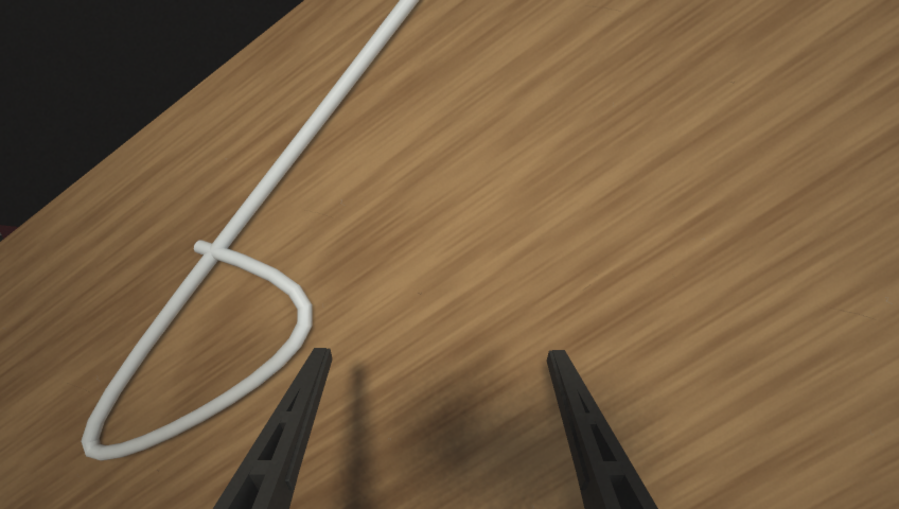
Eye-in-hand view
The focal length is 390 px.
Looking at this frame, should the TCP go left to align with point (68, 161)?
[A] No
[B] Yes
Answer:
[B]
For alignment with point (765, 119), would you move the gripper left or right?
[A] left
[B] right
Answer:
[B]
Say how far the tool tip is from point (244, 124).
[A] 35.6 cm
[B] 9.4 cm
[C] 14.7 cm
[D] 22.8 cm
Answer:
[C]
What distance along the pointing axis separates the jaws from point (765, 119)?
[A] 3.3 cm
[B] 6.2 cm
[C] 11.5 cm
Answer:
[B]
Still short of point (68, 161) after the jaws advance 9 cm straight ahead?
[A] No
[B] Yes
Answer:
[B]
